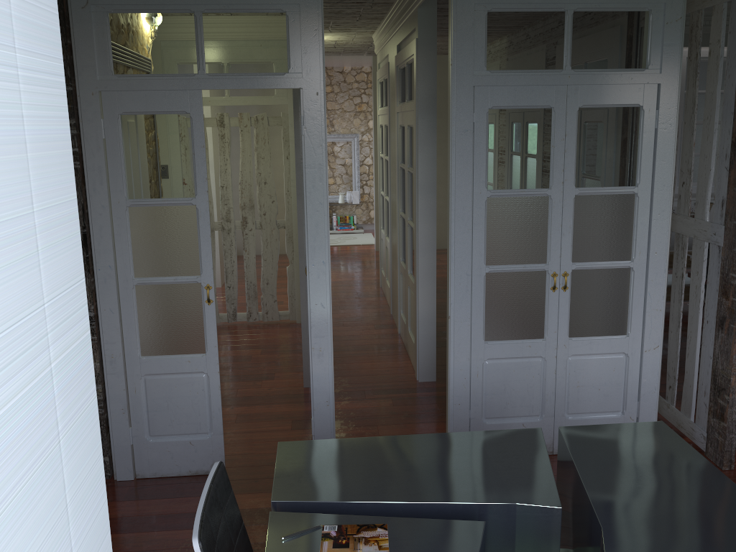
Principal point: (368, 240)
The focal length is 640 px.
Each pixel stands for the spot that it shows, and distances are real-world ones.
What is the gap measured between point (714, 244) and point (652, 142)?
715mm

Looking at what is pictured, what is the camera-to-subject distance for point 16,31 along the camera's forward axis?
0.46 metres

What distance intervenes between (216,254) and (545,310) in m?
5.12

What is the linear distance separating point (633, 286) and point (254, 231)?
12.4 ft

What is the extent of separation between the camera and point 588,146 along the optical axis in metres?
3.54

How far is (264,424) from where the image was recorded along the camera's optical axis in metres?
4.31

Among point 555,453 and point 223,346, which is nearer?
point 555,453

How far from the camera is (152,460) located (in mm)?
3654

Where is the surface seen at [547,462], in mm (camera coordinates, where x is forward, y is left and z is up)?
(2524, -711, -881)

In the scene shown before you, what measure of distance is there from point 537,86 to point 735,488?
211 cm

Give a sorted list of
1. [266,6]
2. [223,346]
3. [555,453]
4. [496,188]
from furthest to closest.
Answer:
[223,346] > [555,453] > [496,188] > [266,6]

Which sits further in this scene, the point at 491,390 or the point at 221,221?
the point at 221,221

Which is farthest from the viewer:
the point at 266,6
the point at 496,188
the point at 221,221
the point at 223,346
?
the point at 221,221

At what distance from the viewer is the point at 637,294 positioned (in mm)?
3707

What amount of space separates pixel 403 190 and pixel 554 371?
249cm

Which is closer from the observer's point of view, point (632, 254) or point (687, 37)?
point (632, 254)

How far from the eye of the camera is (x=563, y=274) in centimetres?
365

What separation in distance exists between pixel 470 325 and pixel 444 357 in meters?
1.87

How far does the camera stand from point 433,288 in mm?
4844

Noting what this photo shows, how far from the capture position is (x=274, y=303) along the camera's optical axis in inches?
255

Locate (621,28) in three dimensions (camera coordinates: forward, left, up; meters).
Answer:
(3.44, -1.37, 1.15)

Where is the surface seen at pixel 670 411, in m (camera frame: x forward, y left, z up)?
(4.17, -1.99, -1.12)

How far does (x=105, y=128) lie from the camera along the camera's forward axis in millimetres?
3305
